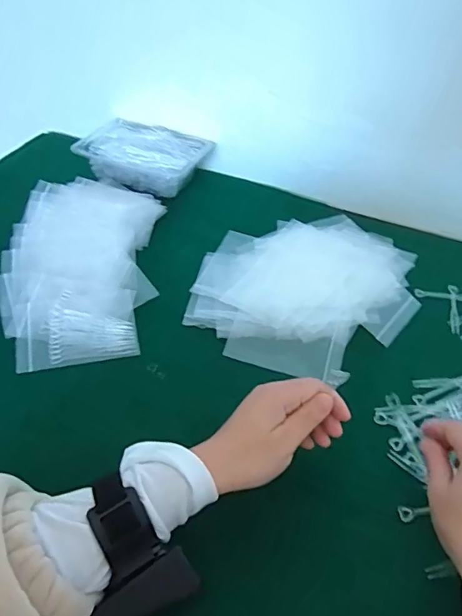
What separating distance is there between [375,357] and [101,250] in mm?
339

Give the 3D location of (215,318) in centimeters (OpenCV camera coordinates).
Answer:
(-1.7, 1.2, 53.4)

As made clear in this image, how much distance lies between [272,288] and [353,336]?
0.349ft

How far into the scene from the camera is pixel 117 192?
0.645m

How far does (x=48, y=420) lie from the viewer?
491 millimetres

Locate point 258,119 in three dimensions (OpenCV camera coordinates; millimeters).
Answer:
(52, -358, 917)

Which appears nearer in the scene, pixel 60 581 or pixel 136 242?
pixel 60 581

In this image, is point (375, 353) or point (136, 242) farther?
point (136, 242)

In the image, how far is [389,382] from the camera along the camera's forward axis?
49.8 cm

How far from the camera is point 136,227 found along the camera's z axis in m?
0.608

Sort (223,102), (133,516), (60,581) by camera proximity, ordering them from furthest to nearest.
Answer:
(223,102)
(133,516)
(60,581)

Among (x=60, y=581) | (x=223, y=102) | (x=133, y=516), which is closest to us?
(x=60, y=581)

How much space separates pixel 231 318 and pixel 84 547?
279 millimetres

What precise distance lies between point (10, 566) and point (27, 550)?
0.011m

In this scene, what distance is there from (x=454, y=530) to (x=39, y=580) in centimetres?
27.0

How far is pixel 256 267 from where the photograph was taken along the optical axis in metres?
0.586

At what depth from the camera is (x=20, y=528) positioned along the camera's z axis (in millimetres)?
302

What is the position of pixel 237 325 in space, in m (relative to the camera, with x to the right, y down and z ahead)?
(0.007, 0.019, 0.524)

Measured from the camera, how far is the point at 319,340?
51.4cm

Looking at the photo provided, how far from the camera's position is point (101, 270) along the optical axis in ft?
1.852

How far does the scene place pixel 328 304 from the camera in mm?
538

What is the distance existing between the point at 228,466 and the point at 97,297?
0.268 metres

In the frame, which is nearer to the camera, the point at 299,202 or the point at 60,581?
the point at 60,581
